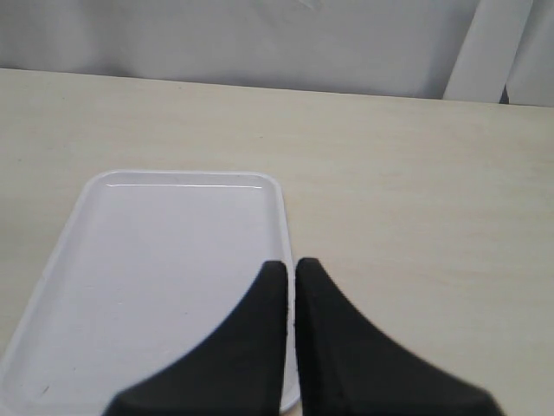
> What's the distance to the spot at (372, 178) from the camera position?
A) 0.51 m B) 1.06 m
A
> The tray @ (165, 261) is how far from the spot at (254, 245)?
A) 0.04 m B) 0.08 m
B
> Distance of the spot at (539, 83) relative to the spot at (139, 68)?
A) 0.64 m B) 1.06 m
A
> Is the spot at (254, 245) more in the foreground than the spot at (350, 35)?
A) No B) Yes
B
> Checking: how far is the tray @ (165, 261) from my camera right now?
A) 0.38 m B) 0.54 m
A
